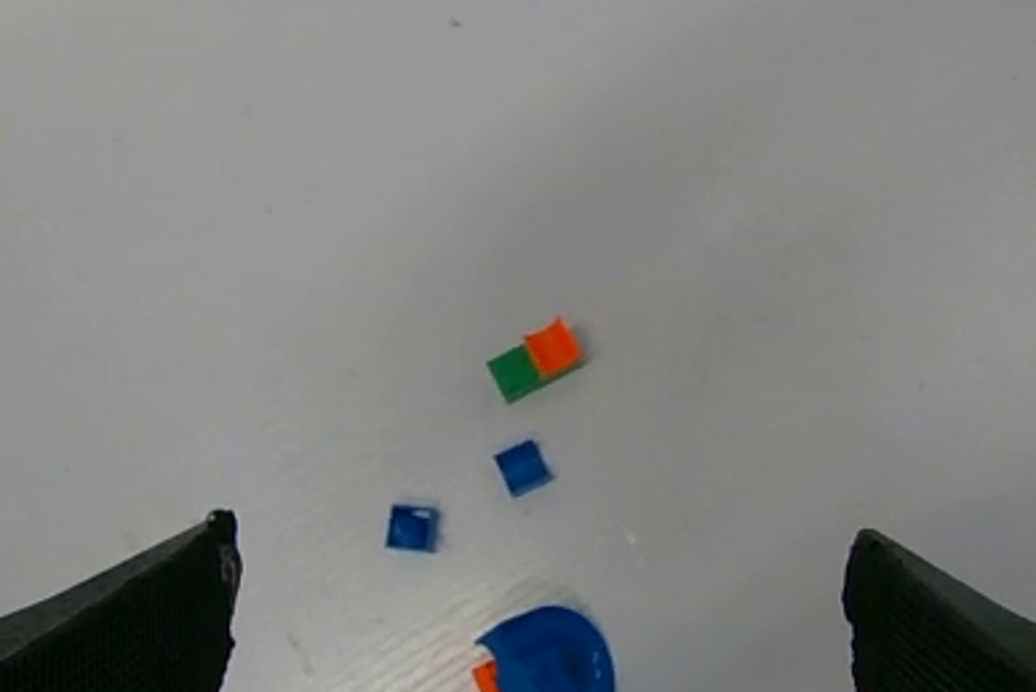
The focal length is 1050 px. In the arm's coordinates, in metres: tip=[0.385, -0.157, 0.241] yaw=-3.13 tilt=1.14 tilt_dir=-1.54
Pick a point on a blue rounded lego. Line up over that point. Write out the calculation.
Blue rounded lego: pixel (551, 682)
Going straight down, the gripper lands at: (602, 634)
Gap right in the picture ≈ -0.015 m
Gap up in the picture ≈ -0.017 m
Picture right, in the arm's axes = (cos(yaw), sin(yaw)) = (cos(-3.13), sin(-3.13)) = (-1.000, -0.012)
Picture up, in the arm's axes = (-sin(yaw), cos(yaw)) = (0.012, -1.000)
Move = gap right × picture right + gap up × picture up = -0.015 × (-1.000, -0.012) + (-0.017) × (0.012, -1.000) = (0.015, 0.017) m
New position = tip + move = (0.385, -0.157) + (0.015, 0.017) = (0.400, -0.140) m
Length of the move = √(0.015² + 0.017²) = 0.023 m
Lined up already (within 0.02 m)? 0.023 ≥ 0.02, so no
